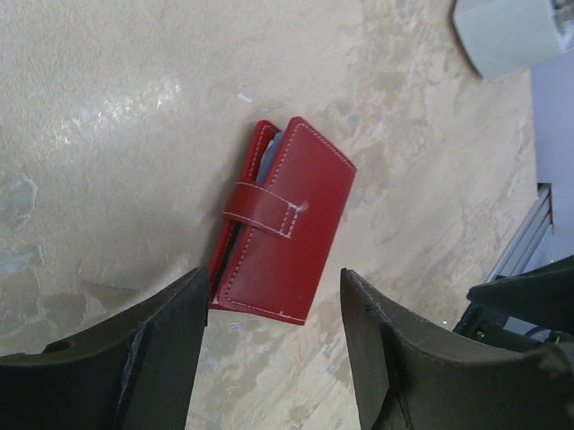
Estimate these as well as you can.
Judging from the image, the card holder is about 103mm long.
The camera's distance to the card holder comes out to 181mm.
